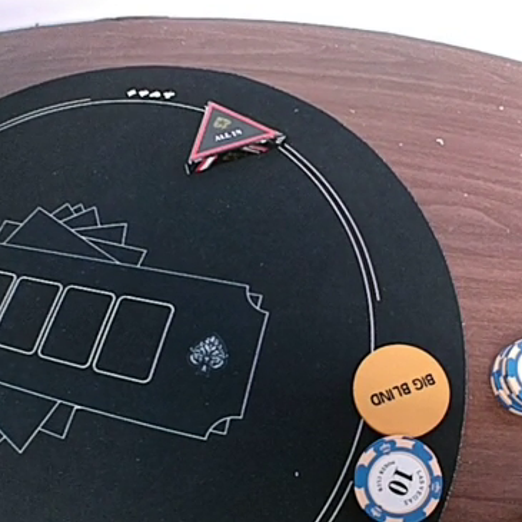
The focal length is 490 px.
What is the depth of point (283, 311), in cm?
25.5
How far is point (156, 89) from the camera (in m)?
0.345
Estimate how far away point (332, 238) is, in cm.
28.0
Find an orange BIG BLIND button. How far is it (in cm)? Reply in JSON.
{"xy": [401, 388], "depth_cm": 23.3}
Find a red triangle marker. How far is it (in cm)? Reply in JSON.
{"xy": [229, 135], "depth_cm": 30.5}
